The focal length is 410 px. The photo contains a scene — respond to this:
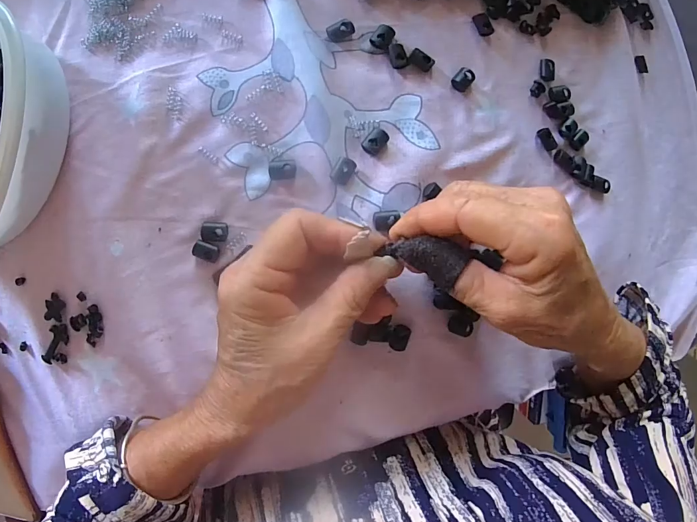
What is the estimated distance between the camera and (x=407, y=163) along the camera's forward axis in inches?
9.00

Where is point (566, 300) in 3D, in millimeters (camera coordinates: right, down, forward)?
(96, 14, 161)

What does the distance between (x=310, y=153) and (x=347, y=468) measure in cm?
20.4

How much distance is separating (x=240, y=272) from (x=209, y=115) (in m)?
0.101

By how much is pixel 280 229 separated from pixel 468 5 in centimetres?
19.7

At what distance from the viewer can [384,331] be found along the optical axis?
0.244 meters

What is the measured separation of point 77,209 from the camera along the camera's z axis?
20.2 cm

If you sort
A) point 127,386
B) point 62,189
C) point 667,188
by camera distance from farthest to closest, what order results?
point 667,188 > point 127,386 > point 62,189

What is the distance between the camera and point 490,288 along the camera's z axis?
0.575ft

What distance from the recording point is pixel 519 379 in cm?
26.8

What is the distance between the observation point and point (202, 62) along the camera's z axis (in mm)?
206

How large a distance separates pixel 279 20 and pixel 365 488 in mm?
293

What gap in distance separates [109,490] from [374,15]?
32.4cm

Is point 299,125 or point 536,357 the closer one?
point 299,125

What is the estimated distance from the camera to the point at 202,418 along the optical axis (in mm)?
185

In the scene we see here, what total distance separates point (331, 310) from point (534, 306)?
0.304ft

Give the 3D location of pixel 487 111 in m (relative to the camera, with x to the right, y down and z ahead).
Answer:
(0.087, -0.095, 0.233)

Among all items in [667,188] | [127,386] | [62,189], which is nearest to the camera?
[62,189]

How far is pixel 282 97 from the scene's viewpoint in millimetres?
216

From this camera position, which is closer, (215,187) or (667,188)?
(215,187)

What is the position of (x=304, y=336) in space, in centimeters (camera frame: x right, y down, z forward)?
(-2.0, 3.4, 18.0)

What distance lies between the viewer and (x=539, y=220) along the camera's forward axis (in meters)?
0.152
